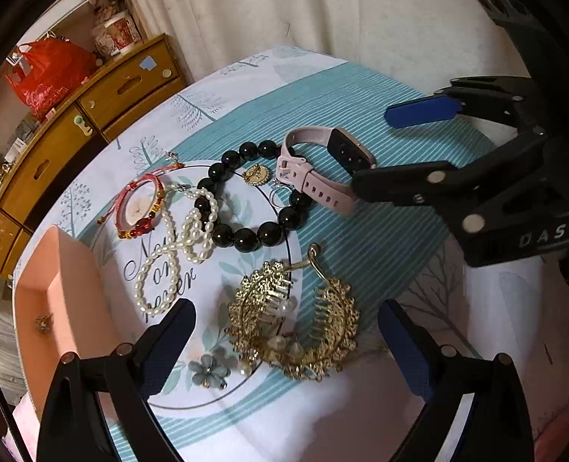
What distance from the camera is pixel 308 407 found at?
0.098 meters

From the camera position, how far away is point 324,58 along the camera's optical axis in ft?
0.889

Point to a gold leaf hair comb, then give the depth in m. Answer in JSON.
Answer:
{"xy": [297, 321], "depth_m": 0.122}

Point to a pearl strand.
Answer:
[172,253]

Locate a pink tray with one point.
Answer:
(56,306)

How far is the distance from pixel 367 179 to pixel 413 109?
0.082 meters

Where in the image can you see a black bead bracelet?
[247, 197]

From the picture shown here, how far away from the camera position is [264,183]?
0.553 ft

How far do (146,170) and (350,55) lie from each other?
319 mm

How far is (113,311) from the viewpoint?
0.449 ft

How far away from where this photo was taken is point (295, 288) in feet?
0.431

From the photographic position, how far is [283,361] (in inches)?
4.10

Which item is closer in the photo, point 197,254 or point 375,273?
point 375,273

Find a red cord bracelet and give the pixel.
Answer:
[139,208]

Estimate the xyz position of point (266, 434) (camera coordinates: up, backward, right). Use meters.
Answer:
(-0.114, -0.092, -0.010)

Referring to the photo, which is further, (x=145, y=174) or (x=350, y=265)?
(x=145, y=174)

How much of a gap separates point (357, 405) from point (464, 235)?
10.2cm

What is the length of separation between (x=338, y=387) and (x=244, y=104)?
0.268 m

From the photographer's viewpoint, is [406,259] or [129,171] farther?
[129,171]

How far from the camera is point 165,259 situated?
151 millimetres

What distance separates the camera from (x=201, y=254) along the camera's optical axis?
0.470ft

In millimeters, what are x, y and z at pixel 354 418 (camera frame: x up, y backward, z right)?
(-102, -91, 39)

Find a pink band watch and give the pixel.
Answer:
(319,167)
